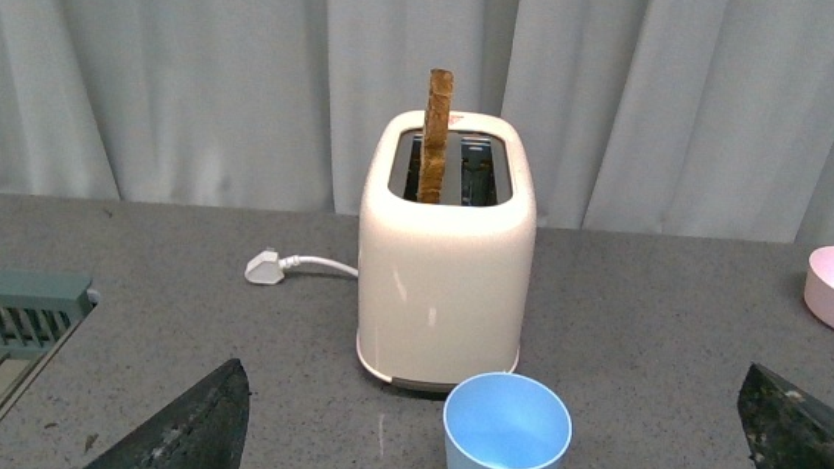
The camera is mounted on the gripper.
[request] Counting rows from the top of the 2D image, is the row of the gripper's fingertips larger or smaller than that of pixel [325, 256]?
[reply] larger
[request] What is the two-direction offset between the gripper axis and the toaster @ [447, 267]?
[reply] 0.1 inches left, then 5.3 inches down
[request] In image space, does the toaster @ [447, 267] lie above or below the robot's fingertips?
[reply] above
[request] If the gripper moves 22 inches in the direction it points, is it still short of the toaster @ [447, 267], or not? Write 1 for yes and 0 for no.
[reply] 0
